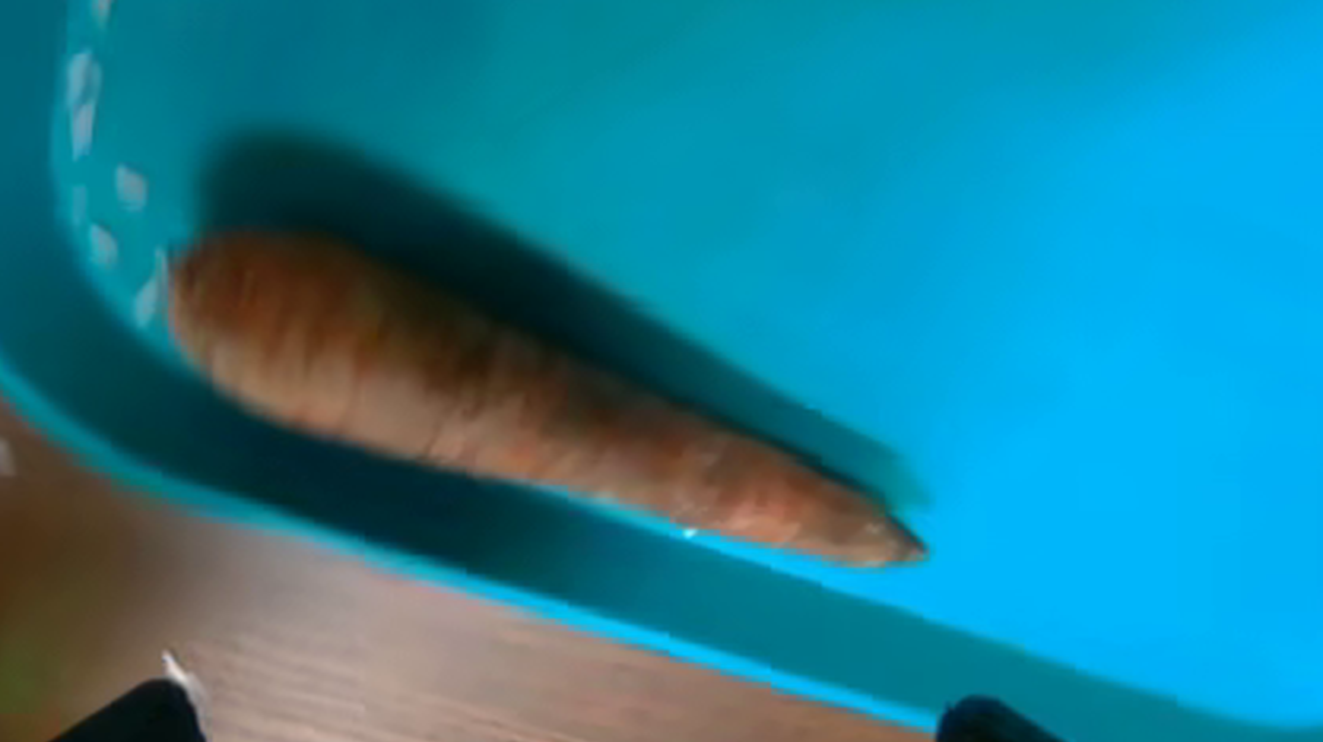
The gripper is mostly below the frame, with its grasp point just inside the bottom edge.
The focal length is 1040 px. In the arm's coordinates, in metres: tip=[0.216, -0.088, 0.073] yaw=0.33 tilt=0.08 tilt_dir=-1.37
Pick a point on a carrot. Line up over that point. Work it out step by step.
Carrot: at (502, 397)
Where the gripper would land: (570, 390)
Error right in the picture ≈ -0.009 m
Error up in the picture ≈ 0.000 m
Picture right, in the arm's axes = (cos(yaw), sin(yaw)) = (cos(0.33), sin(0.33)) = (0.946, 0.324)
Picture up, in the arm's axes = (-sin(yaw), cos(yaw)) = (-0.324, 0.946)
Move = error right · picture right + error up · picture up = -0.009 · (0.946, 0.324) + 0.000 · (-0.324, 0.946) = (-0.009, -0.003) m
Target = tip + move = (0.216, -0.088) + (-0.009, -0.003) = (0.207, -0.091) m
Length of the move = √((-0.009)² + (-0.003)²) = 0.009 m
Lined up already (within 0.02 m)? 0.009 < 0.02, so yes
